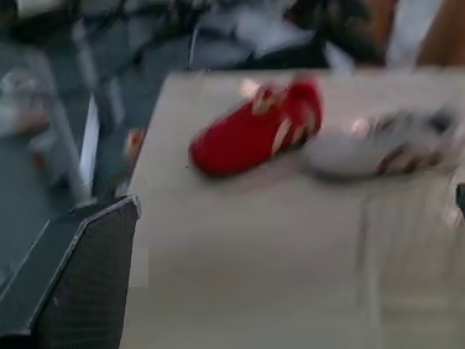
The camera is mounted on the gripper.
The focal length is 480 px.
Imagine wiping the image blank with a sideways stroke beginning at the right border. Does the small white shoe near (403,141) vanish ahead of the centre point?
Yes.

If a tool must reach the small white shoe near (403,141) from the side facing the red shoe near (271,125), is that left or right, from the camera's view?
Left.

